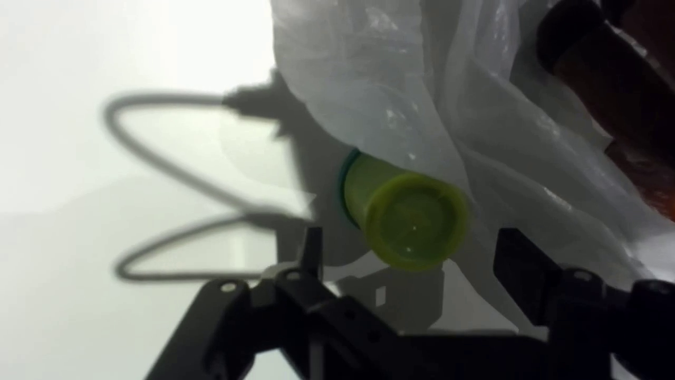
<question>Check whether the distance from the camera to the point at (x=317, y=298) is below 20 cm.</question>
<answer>yes</answer>
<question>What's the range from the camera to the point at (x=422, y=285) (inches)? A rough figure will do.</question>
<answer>8 in</answer>
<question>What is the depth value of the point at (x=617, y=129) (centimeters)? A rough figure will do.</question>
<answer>16 cm</answer>
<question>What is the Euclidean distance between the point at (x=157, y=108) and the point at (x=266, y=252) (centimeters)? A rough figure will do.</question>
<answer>9 cm</answer>
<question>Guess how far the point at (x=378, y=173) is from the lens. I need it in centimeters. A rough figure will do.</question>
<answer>15 cm</answer>
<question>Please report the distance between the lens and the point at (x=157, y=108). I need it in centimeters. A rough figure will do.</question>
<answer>18 cm</answer>
